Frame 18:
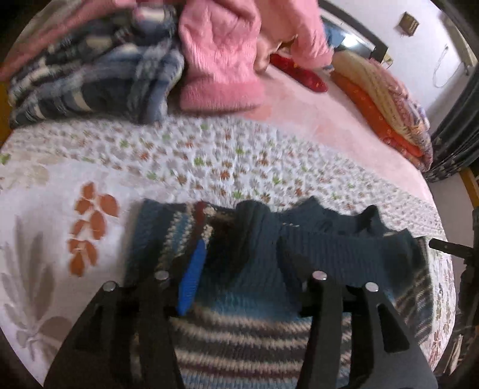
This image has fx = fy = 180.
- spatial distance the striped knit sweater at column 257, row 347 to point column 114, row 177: 0.217m
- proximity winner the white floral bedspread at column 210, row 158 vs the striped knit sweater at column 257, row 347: the striped knit sweater
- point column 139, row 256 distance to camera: 0.131m
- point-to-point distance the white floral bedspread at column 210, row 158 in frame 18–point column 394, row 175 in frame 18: 0.539m
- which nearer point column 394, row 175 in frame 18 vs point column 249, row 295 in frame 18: point column 249, row 295 in frame 18
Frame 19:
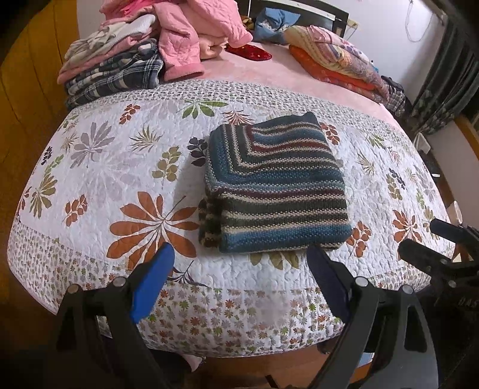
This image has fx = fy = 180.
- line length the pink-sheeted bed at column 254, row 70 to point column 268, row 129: 0.512m
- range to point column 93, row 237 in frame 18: 0.129m
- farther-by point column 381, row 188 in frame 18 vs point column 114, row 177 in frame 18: 0.173m
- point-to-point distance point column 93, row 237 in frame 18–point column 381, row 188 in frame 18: 0.516m
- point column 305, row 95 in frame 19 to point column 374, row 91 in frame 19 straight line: 0.565m
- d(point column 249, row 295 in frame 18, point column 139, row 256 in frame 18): 0.096m
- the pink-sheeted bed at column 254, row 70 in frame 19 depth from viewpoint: 0.660m
